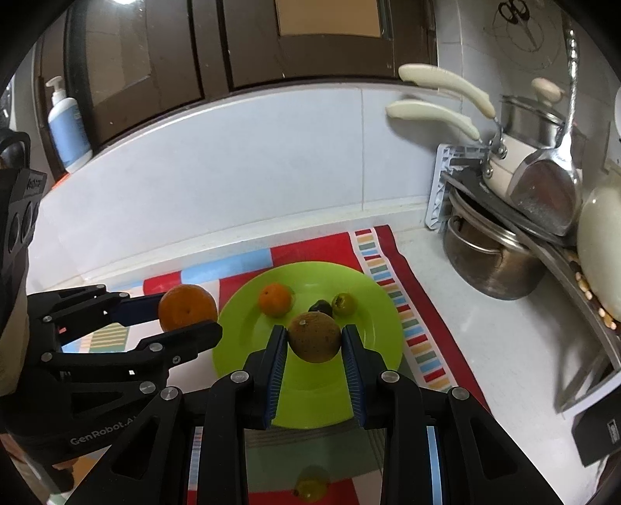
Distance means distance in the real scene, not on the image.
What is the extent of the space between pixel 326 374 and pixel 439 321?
15.8cm

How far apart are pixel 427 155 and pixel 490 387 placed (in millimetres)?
353

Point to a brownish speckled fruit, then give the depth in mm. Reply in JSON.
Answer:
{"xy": [314, 337], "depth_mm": 112}

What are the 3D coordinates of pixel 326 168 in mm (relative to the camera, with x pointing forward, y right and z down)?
(324, 19, -143)

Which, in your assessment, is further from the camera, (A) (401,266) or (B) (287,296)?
(A) (401,266)

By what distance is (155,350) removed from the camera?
88 mm

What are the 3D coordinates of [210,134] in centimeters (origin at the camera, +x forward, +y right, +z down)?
(25.4, -13.3, -17.1)

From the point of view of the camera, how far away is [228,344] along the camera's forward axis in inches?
10.14

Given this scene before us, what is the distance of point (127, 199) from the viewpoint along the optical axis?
0.272 metres

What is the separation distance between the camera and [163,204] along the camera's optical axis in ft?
0.978

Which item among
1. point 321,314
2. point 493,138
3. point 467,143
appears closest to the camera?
point 321,314

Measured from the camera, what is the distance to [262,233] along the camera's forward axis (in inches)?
14.20

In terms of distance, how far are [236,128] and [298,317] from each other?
0.865 feet

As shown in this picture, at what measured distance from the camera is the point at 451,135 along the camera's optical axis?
1.022 ft

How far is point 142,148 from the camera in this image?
23.5 cm

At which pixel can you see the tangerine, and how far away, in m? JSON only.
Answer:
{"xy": [276, 299], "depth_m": 0.278}

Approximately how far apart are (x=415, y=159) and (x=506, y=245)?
0.202 metres

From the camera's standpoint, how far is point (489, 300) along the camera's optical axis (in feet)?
0.924

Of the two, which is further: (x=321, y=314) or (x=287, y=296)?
(x=287, y=296)
